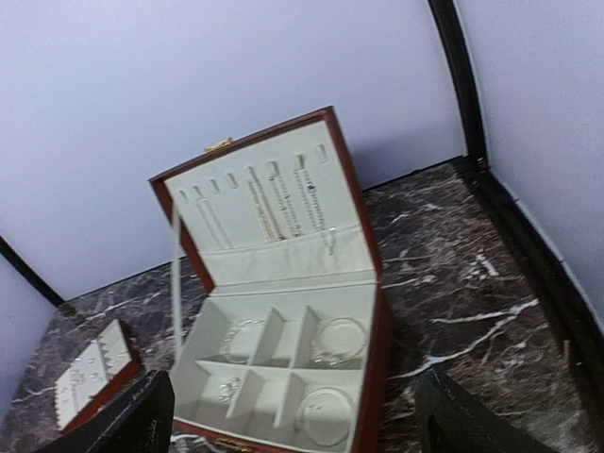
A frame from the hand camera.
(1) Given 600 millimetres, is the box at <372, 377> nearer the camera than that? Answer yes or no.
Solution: Yes
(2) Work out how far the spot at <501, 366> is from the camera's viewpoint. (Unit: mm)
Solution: 235 millimetres
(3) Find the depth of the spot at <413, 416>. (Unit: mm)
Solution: 244 millimetres
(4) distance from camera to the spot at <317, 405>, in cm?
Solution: 29.1 centimetres
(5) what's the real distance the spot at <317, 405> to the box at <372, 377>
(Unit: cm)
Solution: 7.7 centimetres
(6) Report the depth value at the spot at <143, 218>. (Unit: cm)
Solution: 63.5 centimetres
